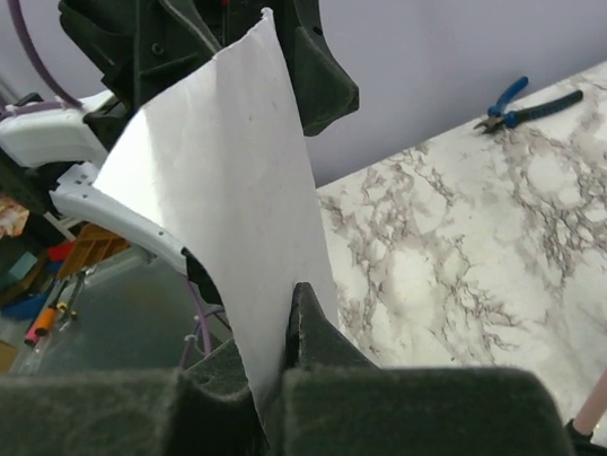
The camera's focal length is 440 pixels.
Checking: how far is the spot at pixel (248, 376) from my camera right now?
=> I'd estimate 2.9 in.
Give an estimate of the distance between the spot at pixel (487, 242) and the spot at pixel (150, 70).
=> About 16.9 in apart.
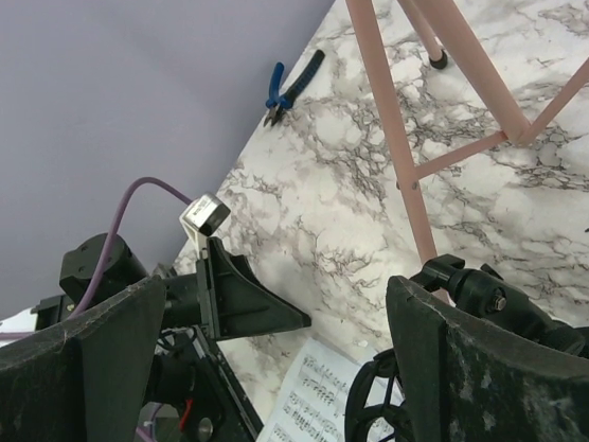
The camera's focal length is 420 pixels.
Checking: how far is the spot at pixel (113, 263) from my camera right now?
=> I'd estimate 14.9 in.
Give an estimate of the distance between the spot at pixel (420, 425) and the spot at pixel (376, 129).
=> About 18.3 in apart.
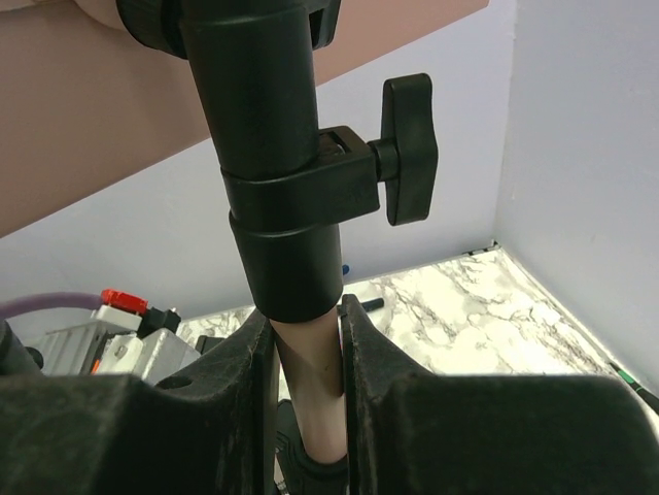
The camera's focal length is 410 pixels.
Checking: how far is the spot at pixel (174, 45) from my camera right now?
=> I'd estimate 3.6 in.
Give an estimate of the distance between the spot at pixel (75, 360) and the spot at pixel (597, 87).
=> About 33.0 in apart.
